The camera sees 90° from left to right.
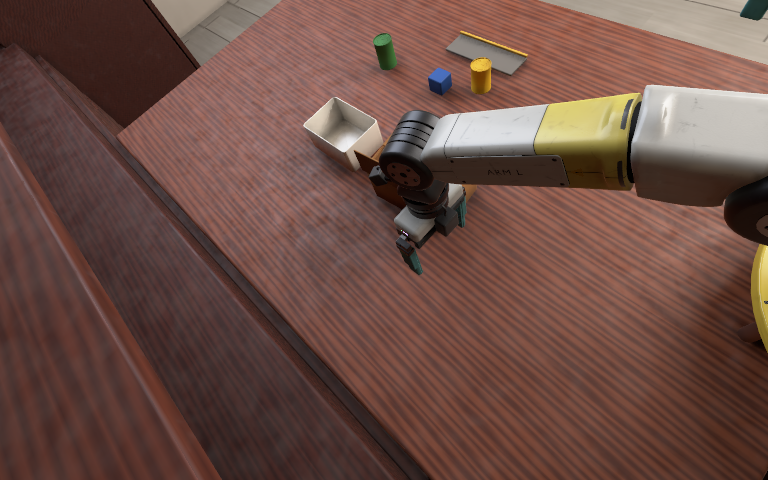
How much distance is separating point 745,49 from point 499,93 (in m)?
1.73

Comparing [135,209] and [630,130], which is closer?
[630,130]

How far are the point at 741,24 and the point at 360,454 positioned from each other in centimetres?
268.8

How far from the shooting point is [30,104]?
151.3 cm

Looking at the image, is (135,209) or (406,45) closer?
(135,209)

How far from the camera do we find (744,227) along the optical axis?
300mm

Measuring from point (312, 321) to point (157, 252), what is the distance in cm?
47.0

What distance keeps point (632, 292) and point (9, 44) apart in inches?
105.13

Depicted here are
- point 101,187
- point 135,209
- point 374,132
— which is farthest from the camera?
point 101,187

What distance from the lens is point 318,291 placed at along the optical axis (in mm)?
935

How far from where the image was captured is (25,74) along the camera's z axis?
1636 mm

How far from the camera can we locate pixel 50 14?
72.54 inches

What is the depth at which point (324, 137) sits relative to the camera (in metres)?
1.16

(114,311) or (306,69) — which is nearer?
(114,311)

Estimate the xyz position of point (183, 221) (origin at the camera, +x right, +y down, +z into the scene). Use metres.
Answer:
(-0.607, -0.056, 1.168)

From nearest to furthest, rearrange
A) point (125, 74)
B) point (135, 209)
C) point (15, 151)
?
point (15, 151), point (135, 209), point (125, 74)

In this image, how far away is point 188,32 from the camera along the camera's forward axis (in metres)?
3.15

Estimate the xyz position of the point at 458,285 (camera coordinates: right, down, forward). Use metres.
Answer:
(0.167, 0.102, 0.863)

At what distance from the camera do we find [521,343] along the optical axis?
2.553ft

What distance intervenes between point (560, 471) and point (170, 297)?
908 millimetres

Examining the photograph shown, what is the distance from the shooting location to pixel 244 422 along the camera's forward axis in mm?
762

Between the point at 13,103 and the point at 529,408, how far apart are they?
2125 millimetres

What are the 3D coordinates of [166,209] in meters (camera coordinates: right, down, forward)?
(-0.662, -0.093, 1.174)
